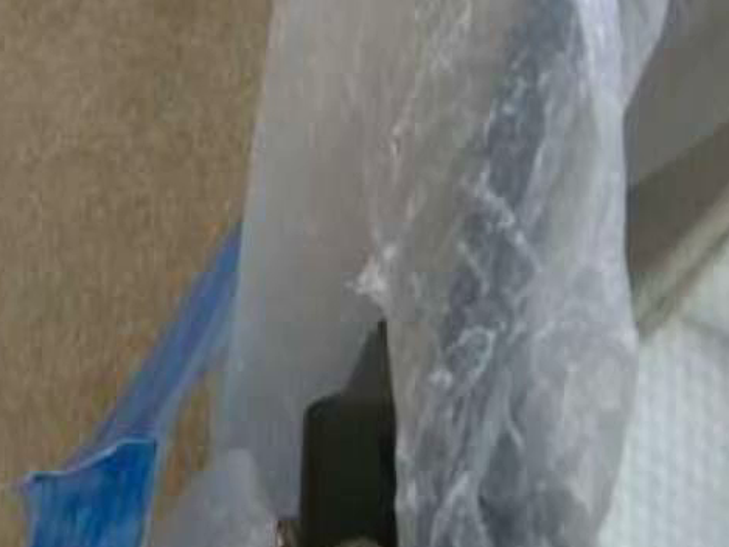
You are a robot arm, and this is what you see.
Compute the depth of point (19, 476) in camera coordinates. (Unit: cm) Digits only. 35.7
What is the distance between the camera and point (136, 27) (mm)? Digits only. 432
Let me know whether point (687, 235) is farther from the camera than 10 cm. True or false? True.
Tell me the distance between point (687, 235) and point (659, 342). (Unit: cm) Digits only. 2.0
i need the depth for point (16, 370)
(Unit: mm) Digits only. 368
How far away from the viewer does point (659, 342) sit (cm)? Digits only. 18.1
